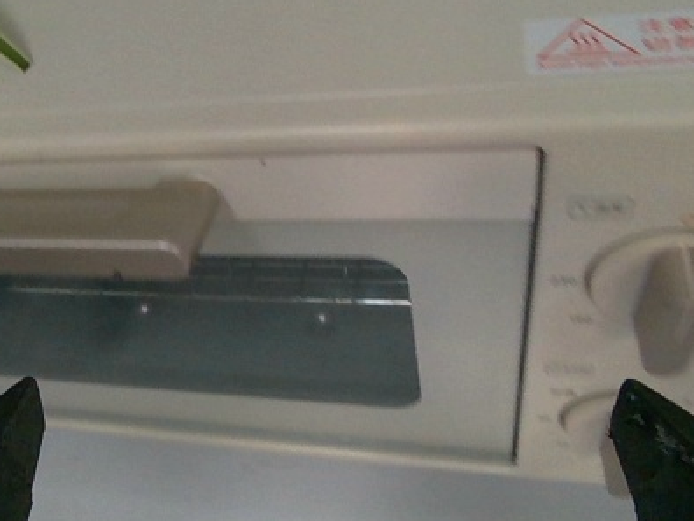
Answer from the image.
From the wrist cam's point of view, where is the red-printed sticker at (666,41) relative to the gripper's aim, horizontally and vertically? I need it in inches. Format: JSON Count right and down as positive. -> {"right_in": 3.5, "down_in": -1.1}
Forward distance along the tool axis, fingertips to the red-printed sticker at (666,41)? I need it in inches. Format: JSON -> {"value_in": 3.5}
